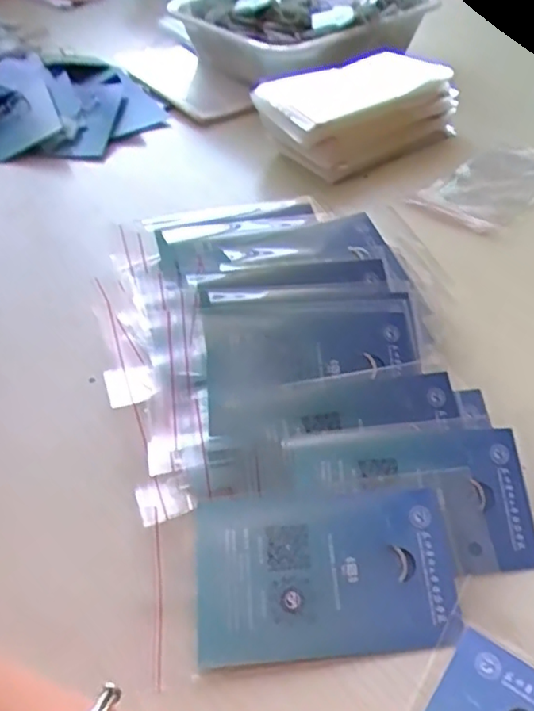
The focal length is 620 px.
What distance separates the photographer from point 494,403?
0.396 m

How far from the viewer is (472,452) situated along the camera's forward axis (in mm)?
369

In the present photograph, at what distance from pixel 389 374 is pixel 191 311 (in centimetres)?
13.9

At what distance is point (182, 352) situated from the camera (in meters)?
0.410

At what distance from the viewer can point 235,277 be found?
1.427ft

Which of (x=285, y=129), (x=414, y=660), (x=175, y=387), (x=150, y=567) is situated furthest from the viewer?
(x=285, y=129)

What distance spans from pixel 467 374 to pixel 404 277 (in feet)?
0.288

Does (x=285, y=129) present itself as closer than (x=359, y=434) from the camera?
No

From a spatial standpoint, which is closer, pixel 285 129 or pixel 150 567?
pixel 150 567

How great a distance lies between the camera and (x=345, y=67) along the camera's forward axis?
0.726 metres

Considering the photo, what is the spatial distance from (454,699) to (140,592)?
16.7 cm

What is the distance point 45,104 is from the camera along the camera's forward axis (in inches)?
30.64

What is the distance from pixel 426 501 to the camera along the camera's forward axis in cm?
35.3

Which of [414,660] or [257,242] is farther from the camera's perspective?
[257,242]

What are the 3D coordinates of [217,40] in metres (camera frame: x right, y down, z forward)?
(-0.066, -0.424, 0.808)

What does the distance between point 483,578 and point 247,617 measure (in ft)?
0.422

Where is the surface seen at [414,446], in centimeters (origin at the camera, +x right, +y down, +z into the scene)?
(8.8, 5.4, 36.8)

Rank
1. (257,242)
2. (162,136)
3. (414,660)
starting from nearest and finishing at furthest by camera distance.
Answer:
(414,660), (257,242), (162,136)

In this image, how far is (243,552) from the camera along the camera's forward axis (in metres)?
0.338

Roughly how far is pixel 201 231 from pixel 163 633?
300 millimetres

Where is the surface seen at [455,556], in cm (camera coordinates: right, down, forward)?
(10.3, 11.0, 33.9)

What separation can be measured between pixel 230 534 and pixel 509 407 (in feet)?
0.640

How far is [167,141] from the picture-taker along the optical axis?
2.485 feet
